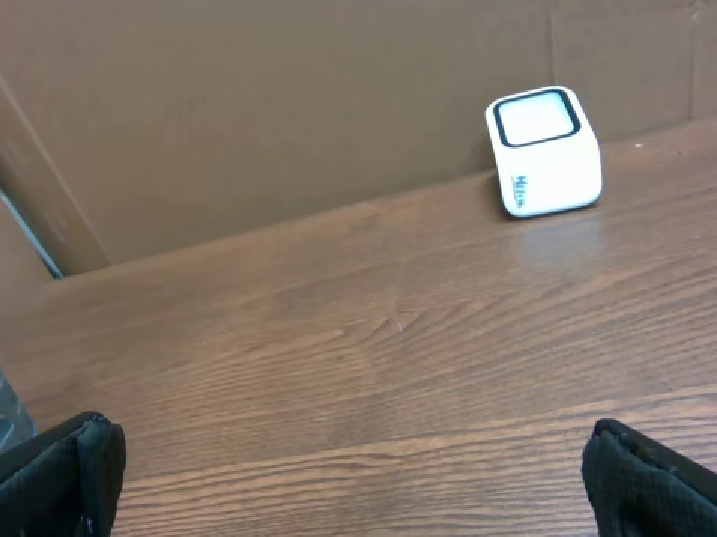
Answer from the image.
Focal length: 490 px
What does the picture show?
A small white device with a dark-framed window sits on a wood-grain surface in front of a brown panel, with black gripper fingers at the bottom corners.

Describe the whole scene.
A brown wood-grain surface stretches across the view, with a plain brown cardboard-like panel behind it. A small white device with a dark-framed square window stands toward the upper right. Black gripper fingers show at the bottom corners, and part of a greyish object is visible at the left edge.

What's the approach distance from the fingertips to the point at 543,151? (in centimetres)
37.6 cm

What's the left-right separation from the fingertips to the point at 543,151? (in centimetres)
17.7 cm to the right

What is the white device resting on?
A brown wood-grain surface

